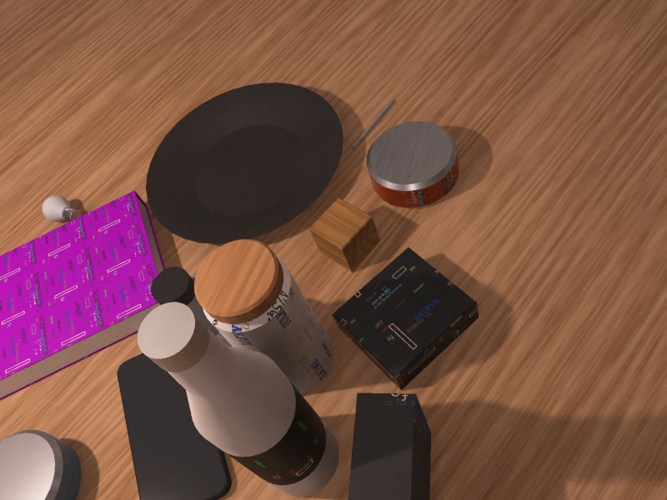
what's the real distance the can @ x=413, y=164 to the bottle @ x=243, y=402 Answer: about 30.7 cm
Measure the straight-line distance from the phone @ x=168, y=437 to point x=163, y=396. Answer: about 3.8 cm
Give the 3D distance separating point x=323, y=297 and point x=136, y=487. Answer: about 22.0 cm
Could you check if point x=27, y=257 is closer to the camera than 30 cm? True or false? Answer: false
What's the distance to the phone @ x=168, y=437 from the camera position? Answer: about 51.6 cm
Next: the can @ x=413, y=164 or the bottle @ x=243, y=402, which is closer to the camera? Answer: the bottle
